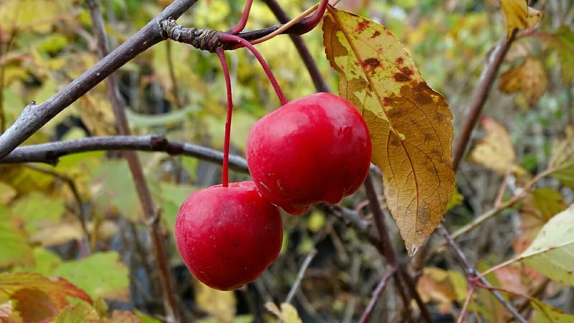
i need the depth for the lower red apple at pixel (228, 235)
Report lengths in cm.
14.6 centimetres.
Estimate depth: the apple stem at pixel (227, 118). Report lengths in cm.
14.8 centimetres.
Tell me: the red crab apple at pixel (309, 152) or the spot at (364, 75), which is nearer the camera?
The red crab apple at pixel (309, 152).
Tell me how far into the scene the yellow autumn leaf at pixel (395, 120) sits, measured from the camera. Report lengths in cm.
15.5 centimetres.
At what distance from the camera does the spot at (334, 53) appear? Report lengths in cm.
15.6 centimetres.
